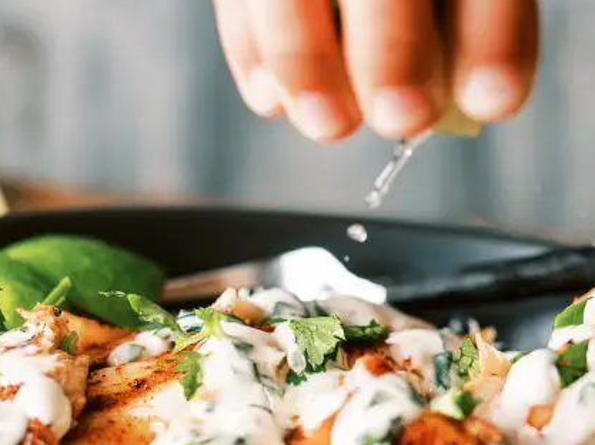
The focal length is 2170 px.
Report the depth value at the green leafy garnish near (x=90, y=273).
a. 31 cm b. 47 cm
b
Along the viewing direction, how far away is pixel (x=196, y=233)?
a. 30 cm b. 52 cm
b
Which one is farther, camera-wise: pixel (x=297, y=261) or pixel (x=84, y=394)?
a. pixel (x=297, y=261) b. pixel (x=84, y=394)
a
